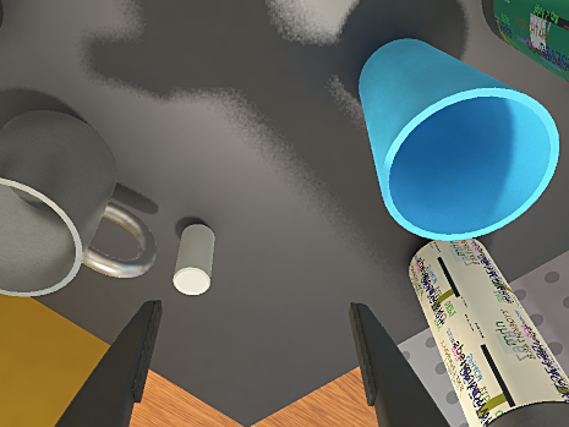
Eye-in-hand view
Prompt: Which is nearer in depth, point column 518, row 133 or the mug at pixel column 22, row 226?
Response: point column 518, row 133

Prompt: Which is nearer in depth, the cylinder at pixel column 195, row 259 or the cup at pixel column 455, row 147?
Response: cup

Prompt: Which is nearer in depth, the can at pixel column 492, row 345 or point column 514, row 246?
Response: can at pixel column 492, row 345

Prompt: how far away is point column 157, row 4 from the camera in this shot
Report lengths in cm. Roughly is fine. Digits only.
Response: 24

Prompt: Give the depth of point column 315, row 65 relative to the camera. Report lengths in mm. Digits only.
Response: 264

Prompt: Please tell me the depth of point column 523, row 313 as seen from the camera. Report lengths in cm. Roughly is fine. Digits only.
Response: 28

